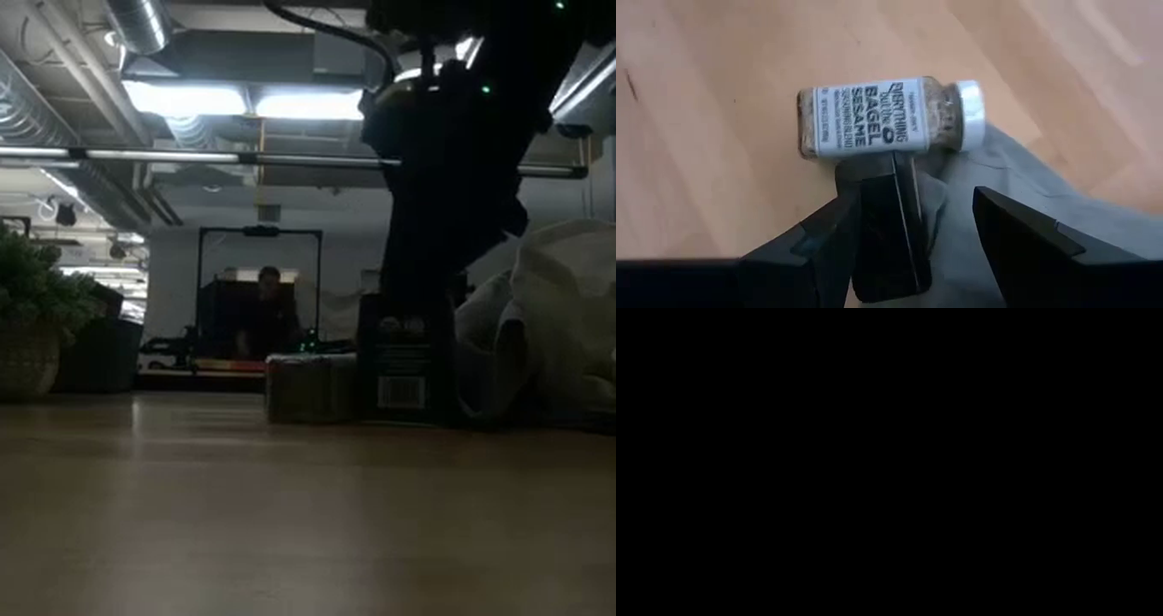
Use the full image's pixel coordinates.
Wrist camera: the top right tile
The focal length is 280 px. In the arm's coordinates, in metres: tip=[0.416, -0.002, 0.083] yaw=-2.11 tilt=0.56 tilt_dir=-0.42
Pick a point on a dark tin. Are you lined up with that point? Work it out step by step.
Dark tin: pixel (888, 224)
Spot straight below the gripper: (914, 201)
Offset right in the image ≈ -0.011 m
Offset up in the image ≈ -0.009 m
Image right, in the arm's axes = (cos(yaw), sin(yaw)) = (cos(-2.11), sin(-2.11)) = (-0.513, -0.858)
Image up, in the arm's axes = (-sin(yaw), cos(yaw)) = (0.858, -0.513)
Move = offset right × image right + offset up × image up = -0.011 × (-0.513, -0.858) + (-0.009) × (0.858, -0.513) = (-0.002, 0.014) m
Goal = tip + move = (0.416, -0.002) + (-0.002, 0.014) = (0.414, 0.012) m
Distance to move = √((-0.002)² + 0.014²) = 0.014 m
Lined up (within 0.02 m)? 0.014 < 0.02, so yes
